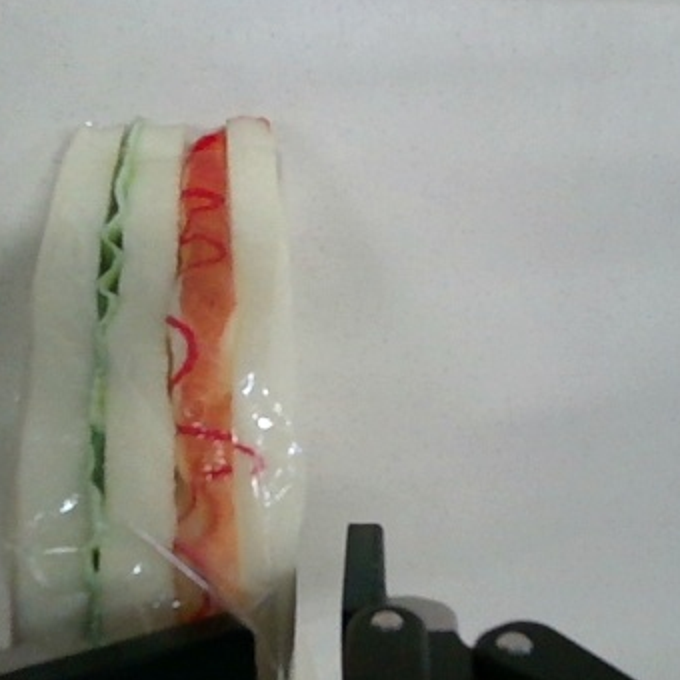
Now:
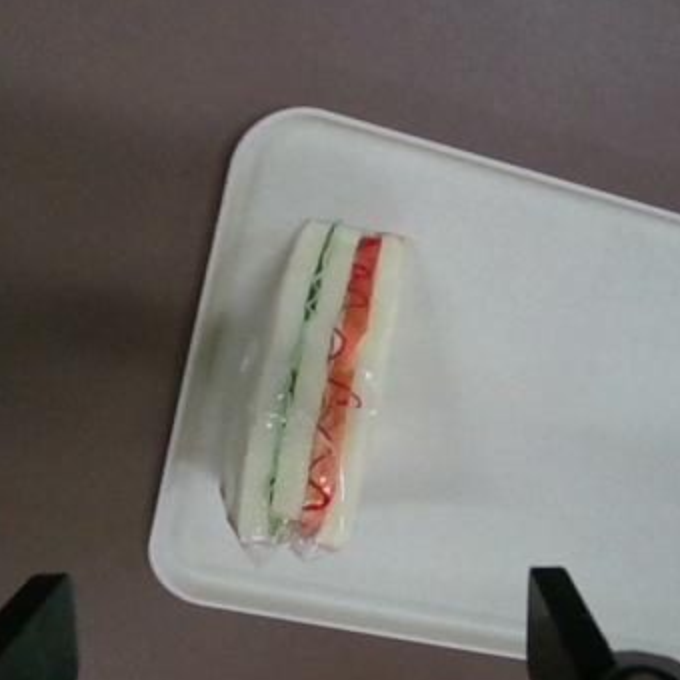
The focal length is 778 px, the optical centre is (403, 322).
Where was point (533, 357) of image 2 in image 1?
[512, 289]
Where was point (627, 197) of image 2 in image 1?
out of view
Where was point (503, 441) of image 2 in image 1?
[508, 445]
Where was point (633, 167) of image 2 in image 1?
out of view
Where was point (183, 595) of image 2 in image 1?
out of view
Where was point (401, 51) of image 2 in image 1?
out of view
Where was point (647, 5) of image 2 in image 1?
out of view
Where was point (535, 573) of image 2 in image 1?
on the gripper
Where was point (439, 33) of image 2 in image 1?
out of view
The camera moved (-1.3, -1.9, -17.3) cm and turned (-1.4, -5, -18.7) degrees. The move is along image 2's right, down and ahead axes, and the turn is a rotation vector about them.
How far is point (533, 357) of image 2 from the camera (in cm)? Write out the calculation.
In image 1: (512, 289)
Lens distortion: small
With the camera's turn undone = (512, 289) rotated by (1.4, 5, 18.7) degrees = (589, 318)
Shift in x = 589 - 533 = 56 px
Pixels from centre = 589 - 403 = 186 px
Depth = (focal length * move right - pixels from centre * move ahead) / shift = (778 * (-1.3) - 186 * (-17.3)) / 56 = (-1011.4 - (-3217.8)) / 56 = 2206.4 / 56 = 39.4 cm
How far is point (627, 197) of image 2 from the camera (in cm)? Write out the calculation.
In image 1: out of view, so can't triangulate
Depth ~ 37.3 cm
